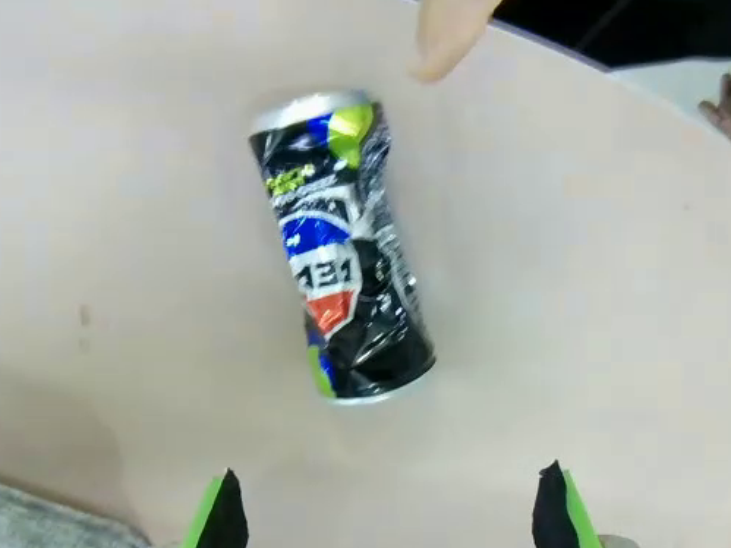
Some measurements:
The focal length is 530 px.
How long is it, the can at [342, 268], in millimeters? No need to be exact.
110 mm
Tell me the distance from the viewpoint to the can at [342, 268]. [millimeters] No need to be exact.
189 mm
